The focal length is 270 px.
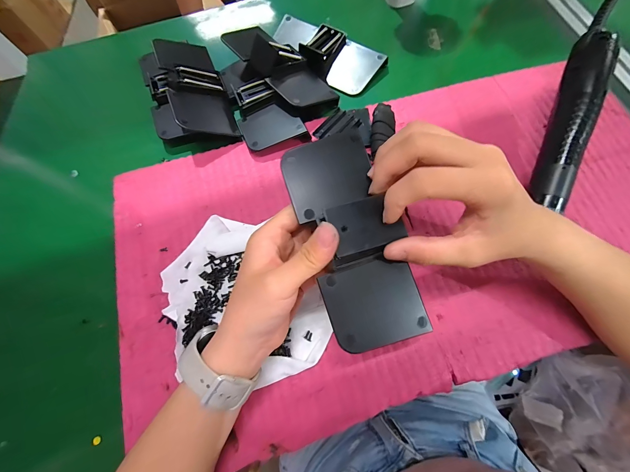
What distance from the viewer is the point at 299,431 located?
0.786ft

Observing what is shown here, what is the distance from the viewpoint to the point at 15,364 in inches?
12.67

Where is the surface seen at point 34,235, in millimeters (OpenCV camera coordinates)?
(-399, 0, 389)

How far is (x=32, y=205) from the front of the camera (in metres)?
0.39

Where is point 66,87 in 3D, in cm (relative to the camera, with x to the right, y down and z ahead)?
(-40.2, -24.0, 44.3)

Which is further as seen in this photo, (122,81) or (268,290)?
(122,81)

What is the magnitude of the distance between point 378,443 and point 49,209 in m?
0.57

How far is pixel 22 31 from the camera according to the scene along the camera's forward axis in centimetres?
127.2

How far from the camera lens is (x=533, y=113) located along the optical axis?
0.34 meters

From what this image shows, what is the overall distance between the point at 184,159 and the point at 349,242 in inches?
9.97

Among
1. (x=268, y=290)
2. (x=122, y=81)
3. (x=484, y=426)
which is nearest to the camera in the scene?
(x=268, y=290)

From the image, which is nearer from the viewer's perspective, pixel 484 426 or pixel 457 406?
pixel 484 426

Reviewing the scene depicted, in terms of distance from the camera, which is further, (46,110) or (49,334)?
(46,110)

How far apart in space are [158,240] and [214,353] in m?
0.17

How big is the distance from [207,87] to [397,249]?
315mm

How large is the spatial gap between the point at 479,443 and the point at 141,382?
0.40 meters

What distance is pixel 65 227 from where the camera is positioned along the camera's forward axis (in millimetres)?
433

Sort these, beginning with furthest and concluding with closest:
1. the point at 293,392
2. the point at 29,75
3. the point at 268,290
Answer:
the point at 29,75 → the point at 293,392 → the point at 268,290

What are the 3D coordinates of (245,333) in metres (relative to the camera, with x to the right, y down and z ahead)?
(-0.048, 0.067, 0.188)

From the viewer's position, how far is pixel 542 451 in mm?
596

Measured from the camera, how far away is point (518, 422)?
65.1 cm

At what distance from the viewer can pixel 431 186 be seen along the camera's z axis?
0.16 meters

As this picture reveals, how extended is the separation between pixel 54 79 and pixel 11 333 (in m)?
0.38
